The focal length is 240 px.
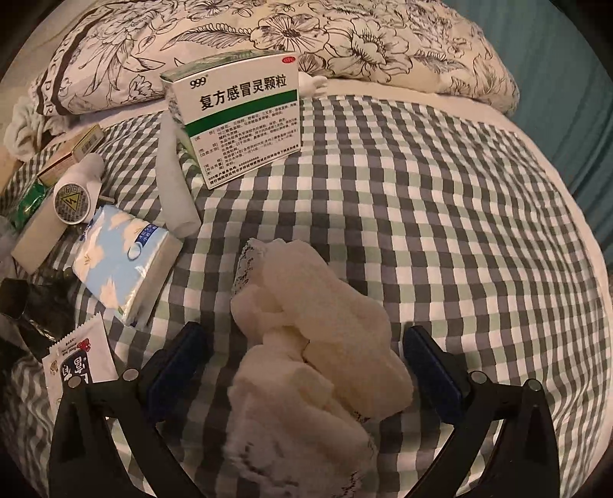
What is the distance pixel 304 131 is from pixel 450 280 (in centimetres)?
15.6

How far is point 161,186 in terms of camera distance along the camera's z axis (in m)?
0.142

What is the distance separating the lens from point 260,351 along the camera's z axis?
7.0cm

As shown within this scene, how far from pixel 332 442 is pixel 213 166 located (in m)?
0.149

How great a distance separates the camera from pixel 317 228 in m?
0.129

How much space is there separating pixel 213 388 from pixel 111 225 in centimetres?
10.6

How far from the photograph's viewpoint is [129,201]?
142 mm

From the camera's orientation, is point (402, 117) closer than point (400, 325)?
No

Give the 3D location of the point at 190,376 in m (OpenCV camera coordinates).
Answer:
(-0.047, 0.049, 0.079)

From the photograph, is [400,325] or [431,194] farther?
[431,194]

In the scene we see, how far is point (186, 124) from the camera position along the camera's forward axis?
0.099 meters

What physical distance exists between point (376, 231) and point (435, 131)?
141mm

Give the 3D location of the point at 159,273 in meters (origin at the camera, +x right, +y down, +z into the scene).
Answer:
(-0.074, 0.008, 0.102)

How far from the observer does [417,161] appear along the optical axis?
152 mm

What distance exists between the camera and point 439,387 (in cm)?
6.6

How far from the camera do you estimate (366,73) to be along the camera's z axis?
260mm

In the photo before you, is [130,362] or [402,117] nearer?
[130,362]

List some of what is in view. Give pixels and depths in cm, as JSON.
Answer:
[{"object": "checked bedsheet", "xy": [441, 215], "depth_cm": 13.8}, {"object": "cream cloth", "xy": [318, 345], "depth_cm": 6.8}]
